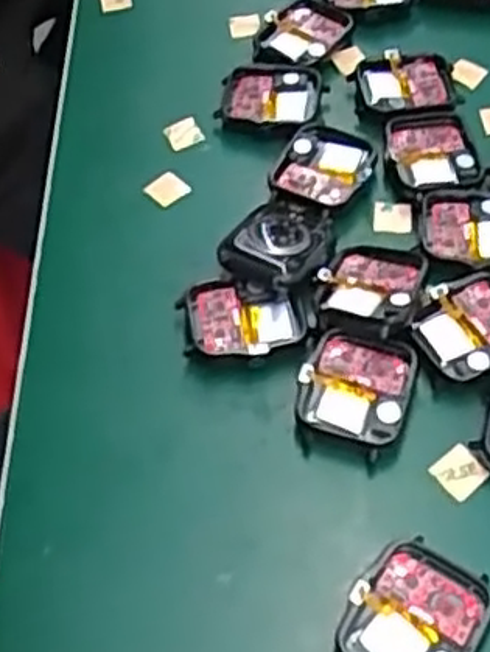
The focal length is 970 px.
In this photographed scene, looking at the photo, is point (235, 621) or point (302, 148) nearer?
point (235, 621)

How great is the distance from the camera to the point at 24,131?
0.714 meters

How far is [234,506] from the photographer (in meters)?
0.333

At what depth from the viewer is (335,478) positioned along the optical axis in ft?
1.105

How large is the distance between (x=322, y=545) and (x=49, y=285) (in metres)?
0.150

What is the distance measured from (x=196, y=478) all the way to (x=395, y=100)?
196 millimetres

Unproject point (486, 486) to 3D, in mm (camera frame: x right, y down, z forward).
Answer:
(81, 53, 333)

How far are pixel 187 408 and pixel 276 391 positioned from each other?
33 millimetres

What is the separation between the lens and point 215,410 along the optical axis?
1.166ft

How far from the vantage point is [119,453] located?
347 millimetres

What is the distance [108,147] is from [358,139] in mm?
112

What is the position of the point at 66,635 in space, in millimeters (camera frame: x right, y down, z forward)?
(-55, 94, 311)

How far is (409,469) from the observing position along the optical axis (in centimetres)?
33.6

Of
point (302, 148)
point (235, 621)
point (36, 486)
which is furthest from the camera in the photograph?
point (302, 148)

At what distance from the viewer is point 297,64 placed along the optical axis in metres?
0.444

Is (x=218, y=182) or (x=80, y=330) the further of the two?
(x=218, y=182)

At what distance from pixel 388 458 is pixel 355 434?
14 mm

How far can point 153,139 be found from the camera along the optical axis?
432 millimetres

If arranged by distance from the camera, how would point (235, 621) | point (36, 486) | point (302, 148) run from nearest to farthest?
point (235, 621) → point (36, 486) → point (302, 148)

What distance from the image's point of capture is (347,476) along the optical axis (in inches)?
13.25

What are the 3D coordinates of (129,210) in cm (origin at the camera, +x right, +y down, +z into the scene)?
(-4.9, -4.9, 40.9)

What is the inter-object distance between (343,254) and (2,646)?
0.183 m
